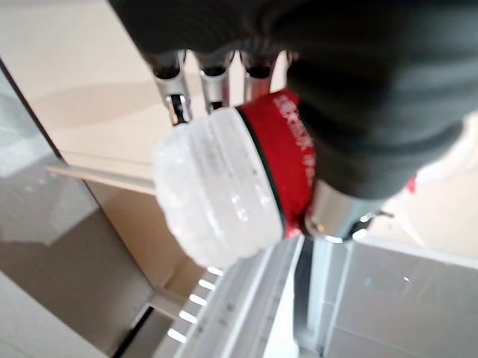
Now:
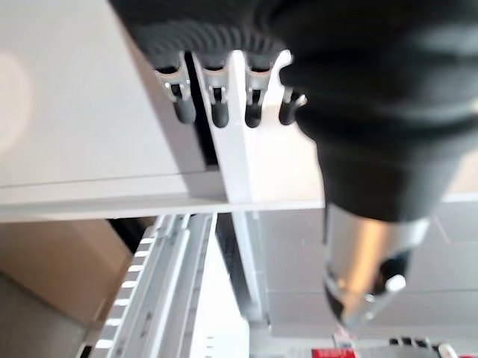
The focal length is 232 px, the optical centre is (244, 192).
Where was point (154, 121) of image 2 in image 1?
hidden
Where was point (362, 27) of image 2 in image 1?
on the gripper
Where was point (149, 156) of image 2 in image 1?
hidden
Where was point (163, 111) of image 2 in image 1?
hidden
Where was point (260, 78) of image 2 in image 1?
moved
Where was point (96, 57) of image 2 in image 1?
hidden
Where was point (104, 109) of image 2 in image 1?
hidden
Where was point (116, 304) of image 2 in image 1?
[202, 285]
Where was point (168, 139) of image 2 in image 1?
hidden
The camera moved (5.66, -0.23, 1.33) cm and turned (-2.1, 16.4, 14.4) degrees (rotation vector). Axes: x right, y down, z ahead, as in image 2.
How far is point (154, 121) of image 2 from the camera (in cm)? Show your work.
Same point in image 1: hidden, so can't triangulate
Estimated depth ~ 30.5 cm
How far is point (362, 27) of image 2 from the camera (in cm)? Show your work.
Same point in image 1: it moves with the camera, so can't triangulate
Estimated depth ~ 4.3 cm
